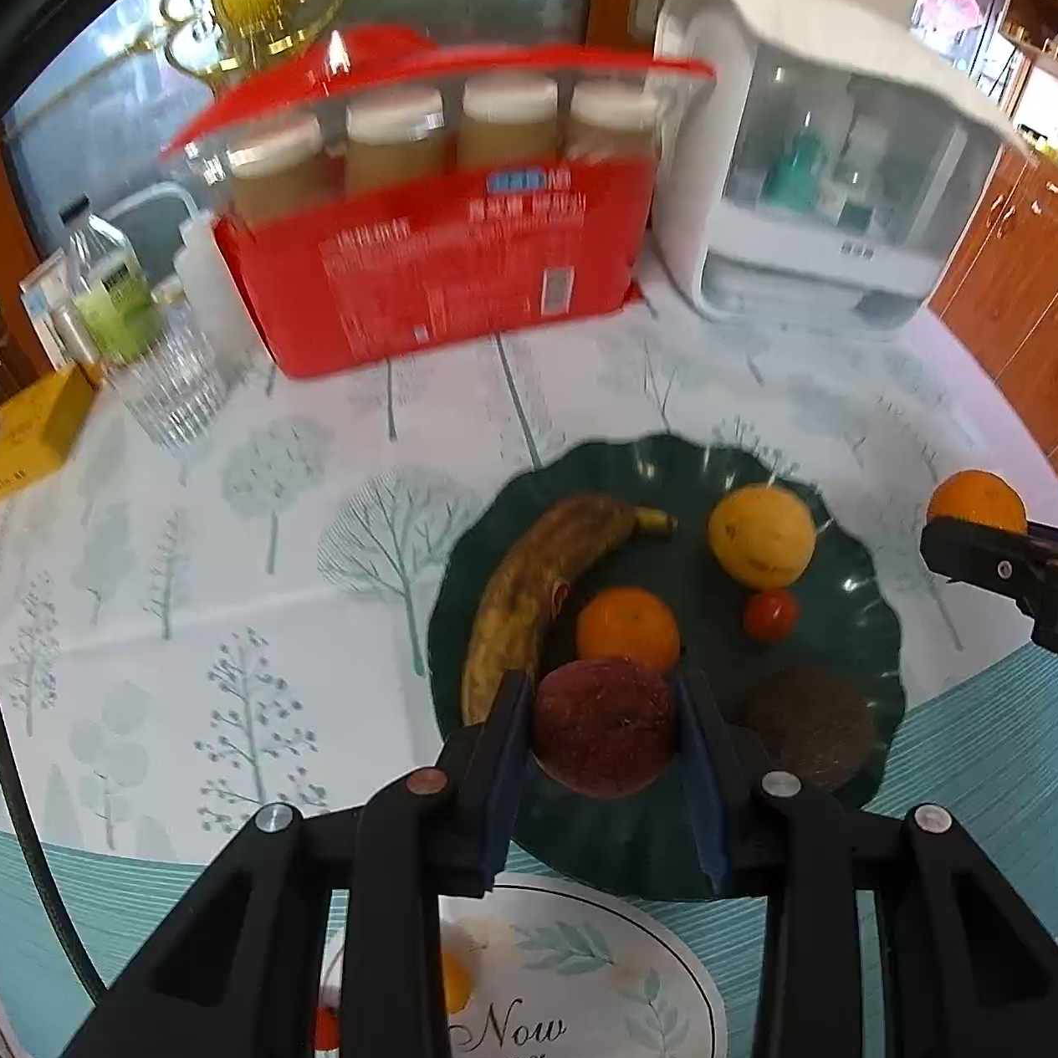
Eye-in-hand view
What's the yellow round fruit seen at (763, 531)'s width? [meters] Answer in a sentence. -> My estimate is 0.054 m.
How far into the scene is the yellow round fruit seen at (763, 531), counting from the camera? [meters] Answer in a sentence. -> The camera is 0.236 m from the yellow round fruit seen at (763, 531).
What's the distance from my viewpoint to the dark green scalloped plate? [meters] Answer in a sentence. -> I'd say 0.199 m.
